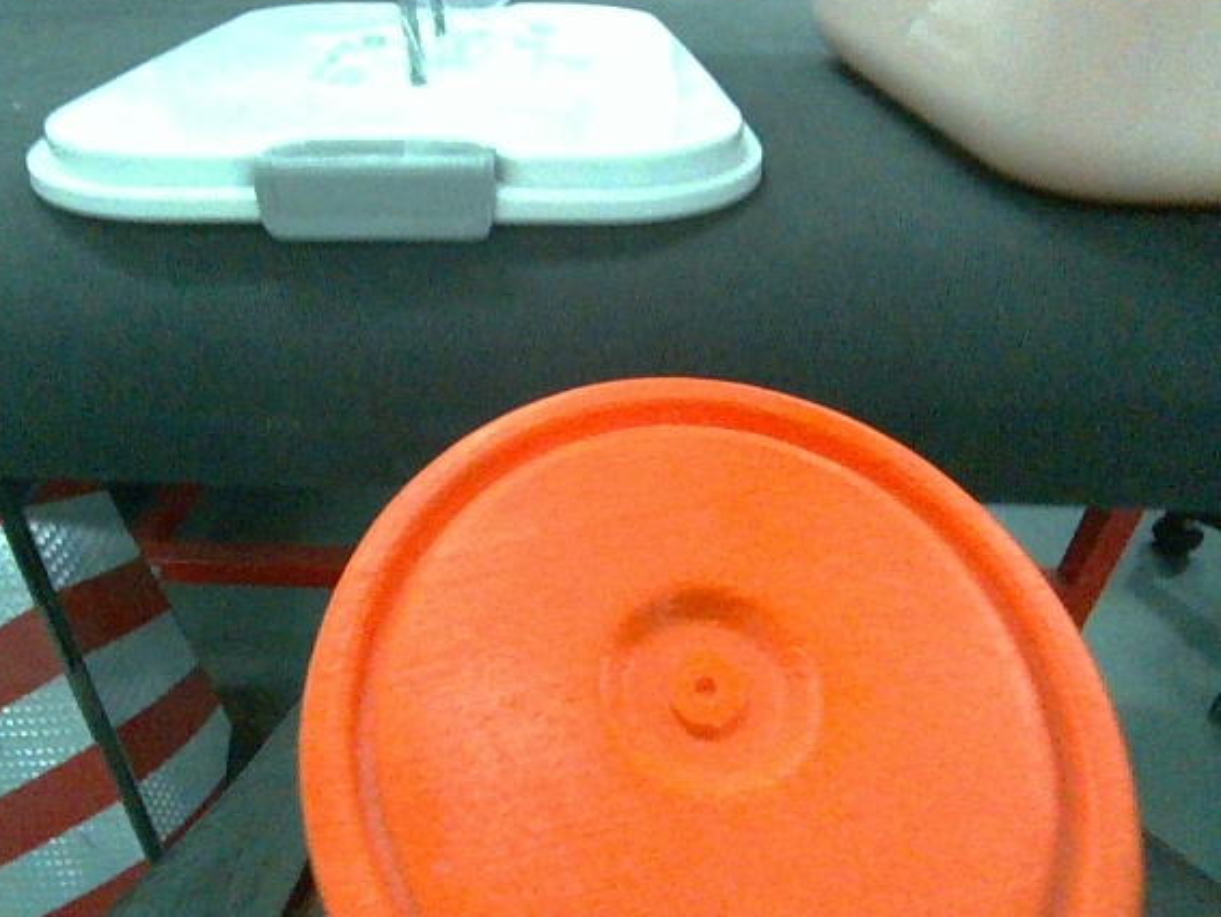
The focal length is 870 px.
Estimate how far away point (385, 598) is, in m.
0.064
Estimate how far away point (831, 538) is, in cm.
6.6
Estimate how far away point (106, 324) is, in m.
0.235
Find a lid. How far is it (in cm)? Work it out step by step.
Position in the image: (676, 648)
Edges: (318, 648), (1084, 648)
Span in the image = 1084 - 318 = 766 px
Actual span ≈ 5.7 cm
Distance from the camera = focal length · actual span / span in the image = 870 · 5.7 / 766 = 6.5 cm
